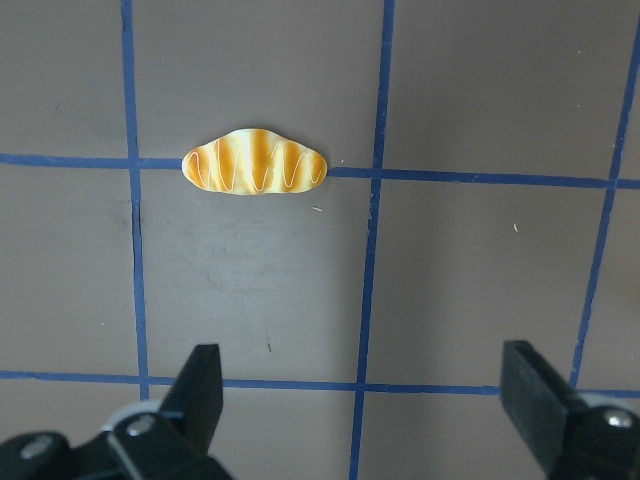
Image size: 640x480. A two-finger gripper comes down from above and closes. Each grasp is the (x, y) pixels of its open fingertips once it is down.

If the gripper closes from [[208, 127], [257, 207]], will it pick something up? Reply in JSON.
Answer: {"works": true}

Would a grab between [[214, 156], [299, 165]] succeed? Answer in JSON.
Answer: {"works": false, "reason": "too_narrow"}

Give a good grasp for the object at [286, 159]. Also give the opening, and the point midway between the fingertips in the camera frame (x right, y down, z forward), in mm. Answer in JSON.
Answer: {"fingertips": [[255, 117], [259, 202]], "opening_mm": 79, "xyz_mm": [-67, -73, 441]}

